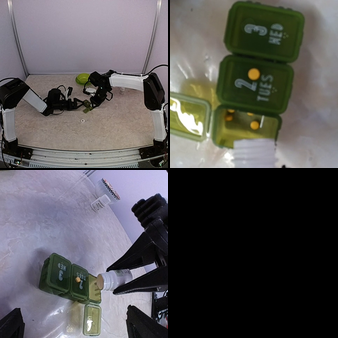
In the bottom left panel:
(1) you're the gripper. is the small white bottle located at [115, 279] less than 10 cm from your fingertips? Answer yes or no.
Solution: Yes
